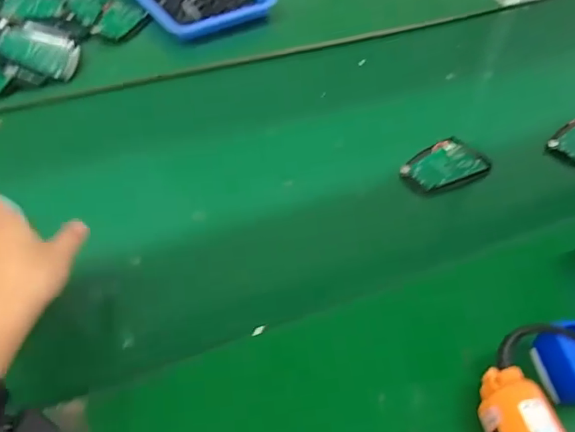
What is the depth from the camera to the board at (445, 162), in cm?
52.2
